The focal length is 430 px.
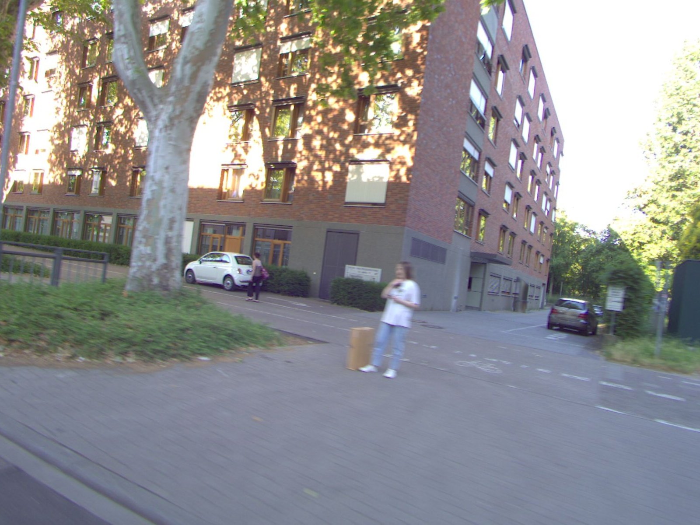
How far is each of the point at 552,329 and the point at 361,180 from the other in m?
11.5

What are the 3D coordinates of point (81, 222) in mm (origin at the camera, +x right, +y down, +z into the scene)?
(-19003, -2748, 30712)

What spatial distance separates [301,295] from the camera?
1860 cm

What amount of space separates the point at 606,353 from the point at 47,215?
38881 millimetres

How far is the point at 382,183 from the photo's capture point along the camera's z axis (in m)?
18.1

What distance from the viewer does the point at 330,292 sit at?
16.8 metres

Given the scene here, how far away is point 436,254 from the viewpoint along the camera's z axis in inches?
819

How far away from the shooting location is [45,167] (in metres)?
34.2

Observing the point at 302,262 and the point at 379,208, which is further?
the point at 302,262

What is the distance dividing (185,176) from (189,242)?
17972mm

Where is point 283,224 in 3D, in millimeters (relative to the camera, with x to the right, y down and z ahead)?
(-3192, -1736, 20813)

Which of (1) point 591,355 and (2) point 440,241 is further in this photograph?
(2) point 440,241

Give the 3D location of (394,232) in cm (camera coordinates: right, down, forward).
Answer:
(185, -119, 1770)

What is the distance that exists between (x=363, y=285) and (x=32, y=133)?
34.8 meters

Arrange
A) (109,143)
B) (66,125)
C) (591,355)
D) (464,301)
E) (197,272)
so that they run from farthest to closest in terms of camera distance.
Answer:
1. (66,125)
2. (109,143)
3. (464,301)
4. (197,272)
5. (591,355)

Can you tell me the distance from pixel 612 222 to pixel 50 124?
2838 inches

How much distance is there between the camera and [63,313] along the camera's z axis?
5271mm

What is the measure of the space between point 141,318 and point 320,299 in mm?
13122

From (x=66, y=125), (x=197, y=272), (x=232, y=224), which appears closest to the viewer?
(x=197, y=272)

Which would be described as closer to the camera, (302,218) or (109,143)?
(302,218)

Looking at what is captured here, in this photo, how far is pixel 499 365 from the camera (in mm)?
8400

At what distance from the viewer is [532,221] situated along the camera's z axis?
41.0 metres

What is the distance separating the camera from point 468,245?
2496 centimetres
